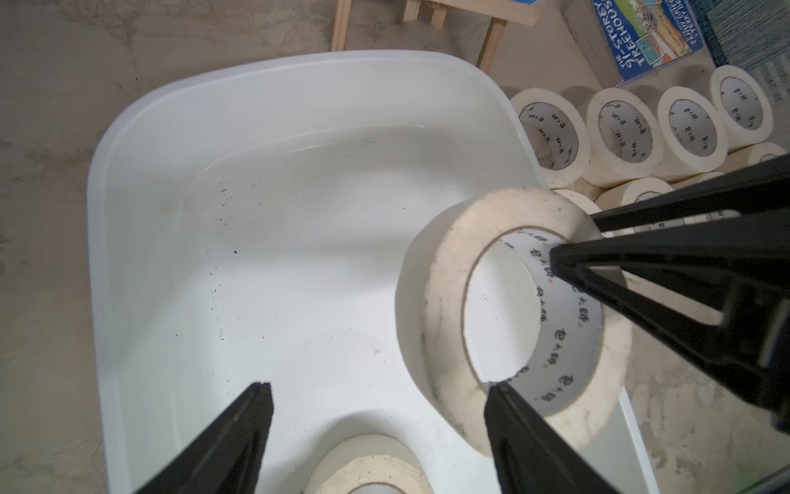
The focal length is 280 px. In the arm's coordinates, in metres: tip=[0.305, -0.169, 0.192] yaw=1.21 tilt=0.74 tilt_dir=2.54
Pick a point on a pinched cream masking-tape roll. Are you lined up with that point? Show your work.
Pinched cream masking-tape roll: at (569, 381)
Where the gripper would land if it went straight down: (345, 345)
Offset right in the image ≈ 0.098 m
Offset up in the image ≈ -0.005 m
Image right, in the arm's axes = (cos(yaw), sin(yaw)) = (cos(1.21), sin(1.21)) = (0.353, 0.936)
Image up, in the arm's axes = (-sin(yaw), cos(yaw)) = (-0.936, 0.353)
Move = offset right × image right + offset up × image up = 0.098 × (0.353, 0.936) + (-0.005) × (-0.936, 0.353) = (0.039, 0.090) m
Goal = tip + move = (0.305, -0.169) + (0.039, 0.090) = (0.344, -0.079) m
Distance to move = √(0.039² + 0.090²) = 0.098 m
Lined up (within 0.02 m)? 0.098 ≥ 0.02, so no
